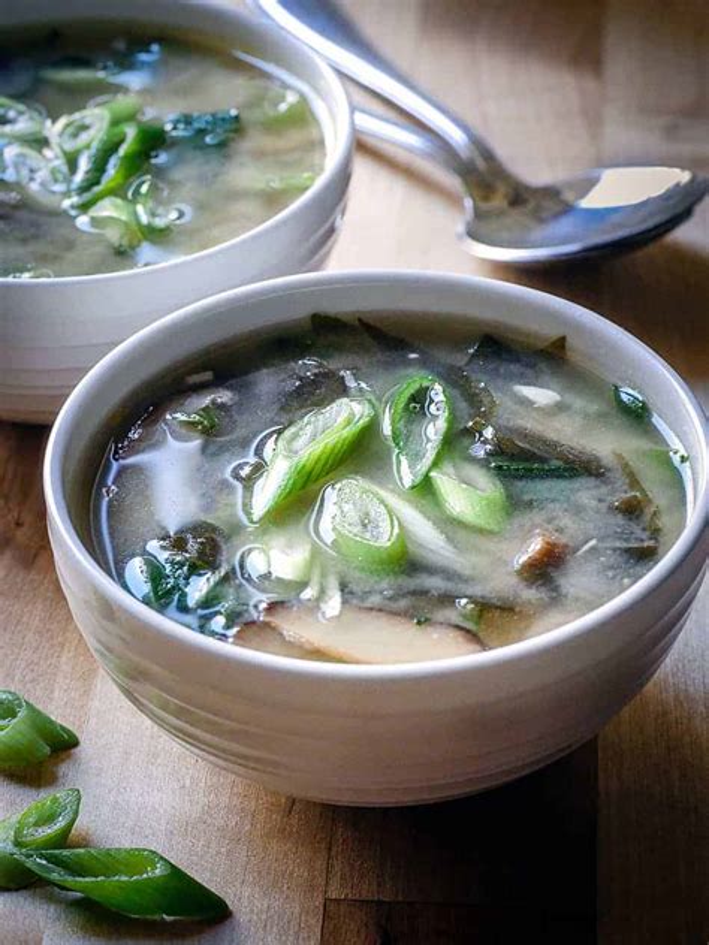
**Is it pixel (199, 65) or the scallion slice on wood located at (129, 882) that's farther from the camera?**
pixel (199, 65)

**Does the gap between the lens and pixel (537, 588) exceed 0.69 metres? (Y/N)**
N

